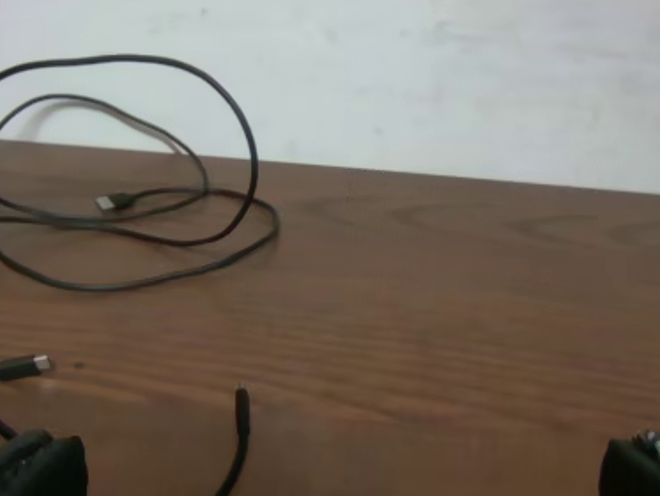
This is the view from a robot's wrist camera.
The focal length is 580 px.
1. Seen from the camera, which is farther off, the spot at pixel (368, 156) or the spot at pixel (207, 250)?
The spot at pixel (368, 156)
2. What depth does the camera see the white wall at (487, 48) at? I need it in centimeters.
55.0 centimeters
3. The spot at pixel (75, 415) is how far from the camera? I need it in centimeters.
31.0 centimeters
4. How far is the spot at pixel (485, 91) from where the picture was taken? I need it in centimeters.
56.9 centimeters
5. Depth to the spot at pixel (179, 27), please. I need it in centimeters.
55.7 centimeters
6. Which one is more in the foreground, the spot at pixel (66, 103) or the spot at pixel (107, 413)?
The spot at pixel (107, 413)
